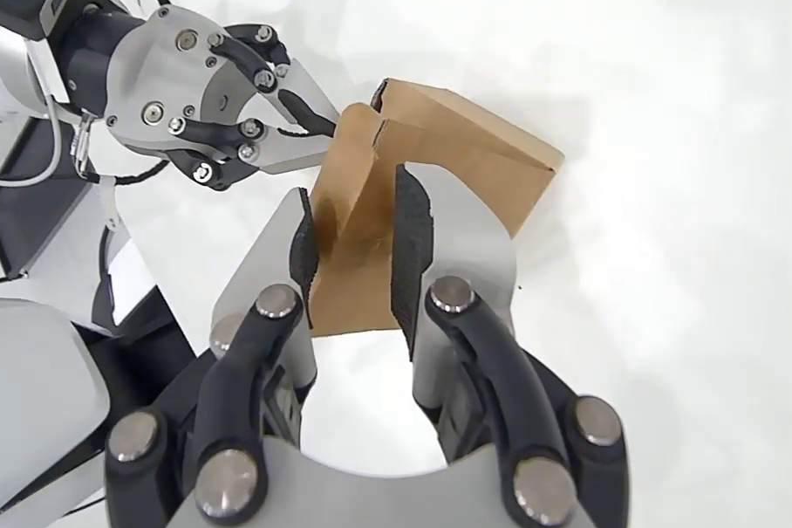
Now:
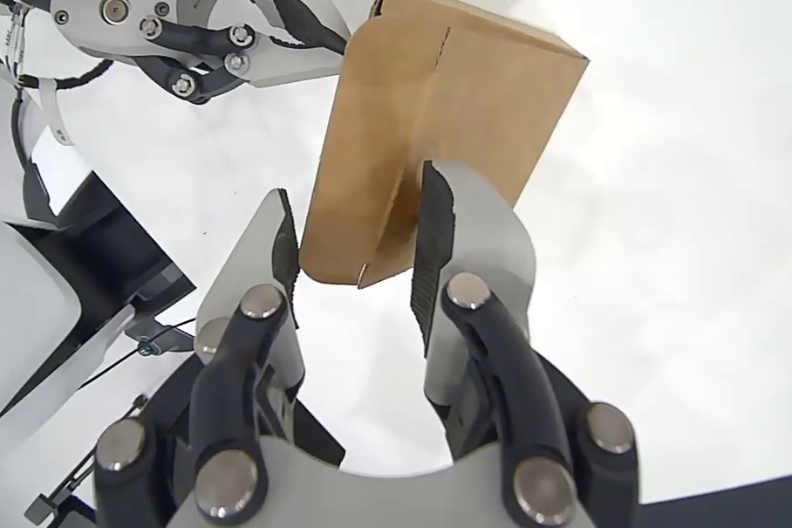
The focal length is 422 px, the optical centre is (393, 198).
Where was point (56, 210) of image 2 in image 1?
[117, 320]
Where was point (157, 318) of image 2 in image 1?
hidden
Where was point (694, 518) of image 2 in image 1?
out of view
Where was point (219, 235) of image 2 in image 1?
hidden
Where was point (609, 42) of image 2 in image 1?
[597, 153]
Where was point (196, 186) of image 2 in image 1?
hidden
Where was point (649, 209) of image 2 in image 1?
[666, 322]
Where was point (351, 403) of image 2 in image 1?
out of view
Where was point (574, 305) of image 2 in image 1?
hidden
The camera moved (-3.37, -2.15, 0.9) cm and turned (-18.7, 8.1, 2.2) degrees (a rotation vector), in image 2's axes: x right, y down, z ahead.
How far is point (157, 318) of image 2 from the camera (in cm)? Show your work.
Match in image 1: hidden, so can't triangulate
Depth by eye ~ 95.6 cm
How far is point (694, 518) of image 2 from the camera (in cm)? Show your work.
Match in image 1: out of view, so can't triangulate
Depth by eye ~ 32.8 cm
